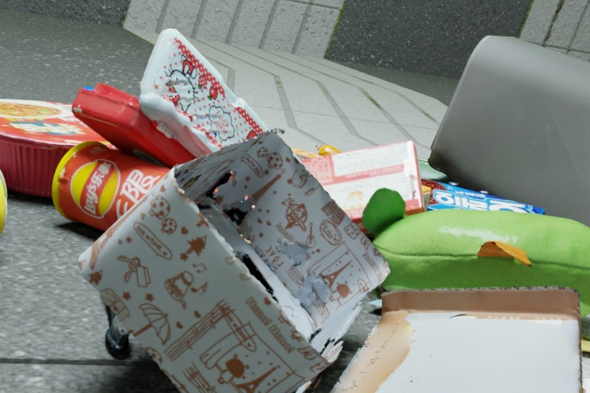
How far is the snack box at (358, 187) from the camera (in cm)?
76.0
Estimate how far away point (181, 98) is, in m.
0.672
